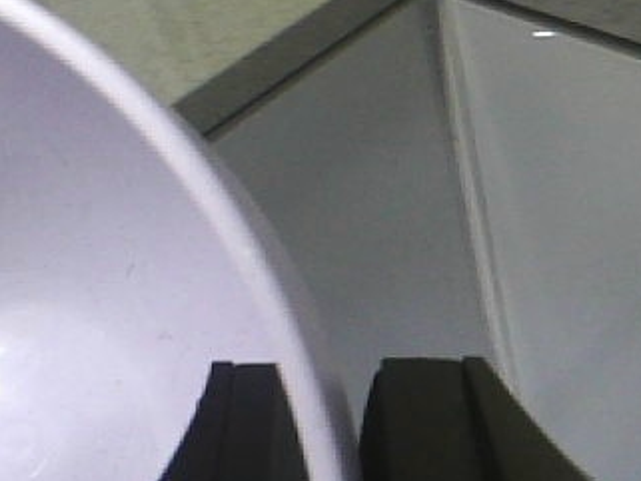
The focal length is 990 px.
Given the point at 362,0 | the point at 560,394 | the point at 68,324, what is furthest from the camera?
the point at 560,394

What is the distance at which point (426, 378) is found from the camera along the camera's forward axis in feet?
0.377

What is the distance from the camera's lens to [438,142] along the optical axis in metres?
0.945

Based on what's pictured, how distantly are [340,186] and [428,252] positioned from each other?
6.67 inches

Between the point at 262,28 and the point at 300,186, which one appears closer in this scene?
the point at 262,28

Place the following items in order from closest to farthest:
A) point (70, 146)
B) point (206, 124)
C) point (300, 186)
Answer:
point (70, 146) → point (206, 124) → point (300, 186)

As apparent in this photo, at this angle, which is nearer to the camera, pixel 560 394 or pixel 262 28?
pixel 262 28

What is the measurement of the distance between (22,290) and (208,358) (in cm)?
3.5

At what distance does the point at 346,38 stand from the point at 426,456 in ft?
2.377

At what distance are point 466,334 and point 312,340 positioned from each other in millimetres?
1047

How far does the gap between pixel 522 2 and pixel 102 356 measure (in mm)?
644

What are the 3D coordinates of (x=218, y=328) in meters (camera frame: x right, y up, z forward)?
(-0.015, -0.013, 0.146)

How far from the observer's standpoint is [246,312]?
0.140 m

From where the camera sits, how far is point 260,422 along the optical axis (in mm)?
103

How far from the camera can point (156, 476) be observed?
0.157 meters

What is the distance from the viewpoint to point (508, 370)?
3.856 ft

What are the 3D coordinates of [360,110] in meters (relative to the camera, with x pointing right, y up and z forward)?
(0.035, 0.113, 0.852)

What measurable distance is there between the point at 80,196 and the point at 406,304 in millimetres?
886

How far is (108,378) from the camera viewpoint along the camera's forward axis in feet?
0.526

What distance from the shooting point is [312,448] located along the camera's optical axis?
0.308ft

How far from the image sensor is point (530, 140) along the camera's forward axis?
0.863 meters

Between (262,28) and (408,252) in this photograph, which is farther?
(408,252)

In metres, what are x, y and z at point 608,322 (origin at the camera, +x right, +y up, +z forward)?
(0.278, -0.079, 0.955)
